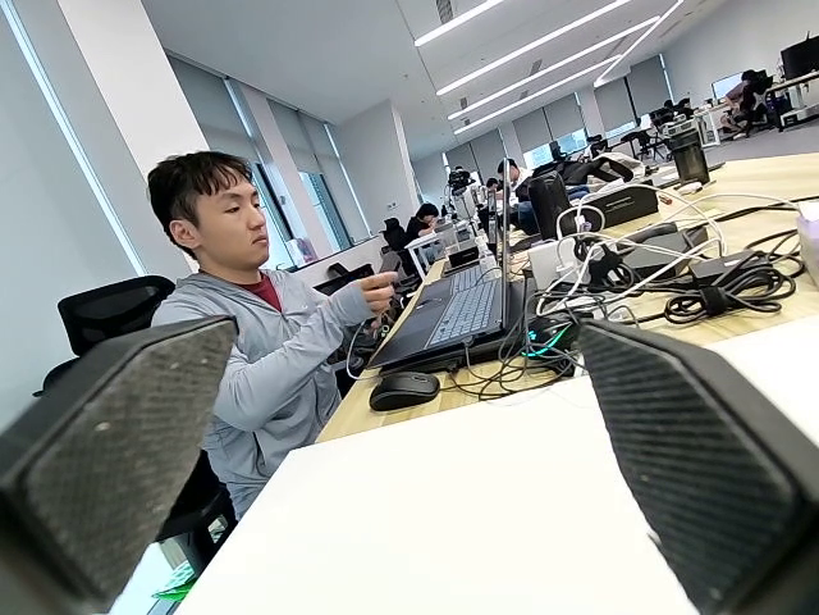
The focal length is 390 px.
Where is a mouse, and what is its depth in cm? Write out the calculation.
Location: (402, 390)
Opposite edges: (371, 396), (438, 382)
Size in pixels = √((438 − 371)² + (396 − 382)²) = 68 px
Actual size ≈ 10.9 cm
Depth = focal length × actual size / size in pixels = 390 × 10.9 / 68 = 62.5 cm
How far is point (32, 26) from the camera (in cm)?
128.1
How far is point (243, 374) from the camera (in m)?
0.67
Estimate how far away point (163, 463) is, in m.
0.07
